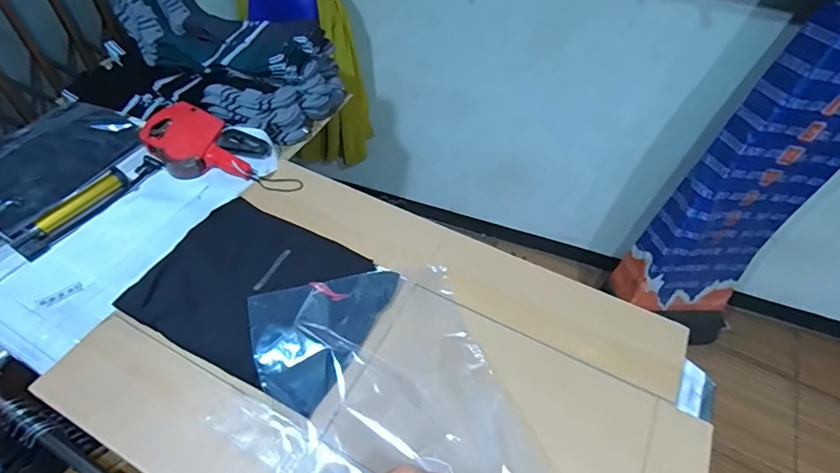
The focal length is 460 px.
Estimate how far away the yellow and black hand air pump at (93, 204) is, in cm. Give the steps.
Edges: (17, 252), (152, 157)
True size ≈ 27.6 cm
Size in pixels = √((152 - 17)² + (252 - 157)²) = 165 px
Distance from the camera = focal length × true size / size in pixels = 460 × 27.6 / 165 = 76.9 cm
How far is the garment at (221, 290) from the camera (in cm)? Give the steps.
Edges: (115, 306), (373, 263)
True size ≈ 38.2 cm
Size in pixels = √((373 - 115)² + (306 - 263)²) = 262 px
Distance from the camera = focal length × true size / size in pixels = 460 × 38.2 / 262 = 67.1 cm
